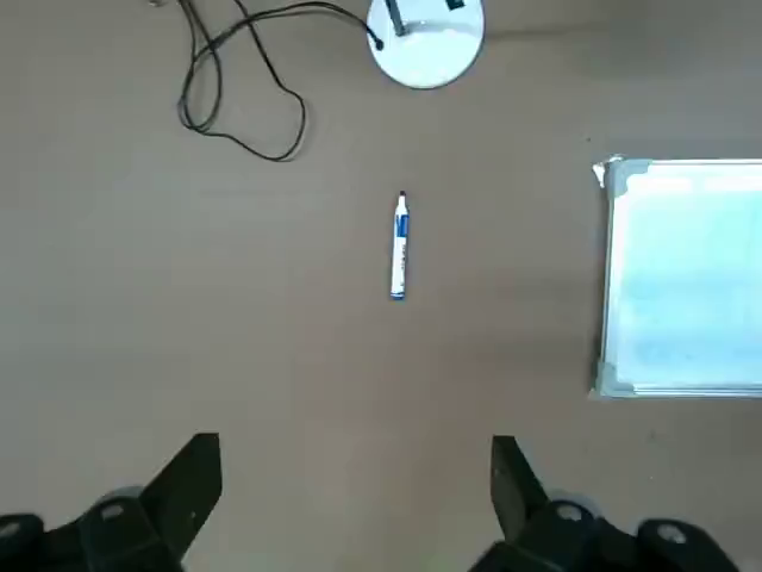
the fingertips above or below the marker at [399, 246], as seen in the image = below
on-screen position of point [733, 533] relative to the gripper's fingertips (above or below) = below
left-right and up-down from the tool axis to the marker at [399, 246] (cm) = right: 2.2, then up: 5.4
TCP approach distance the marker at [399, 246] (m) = 0.443
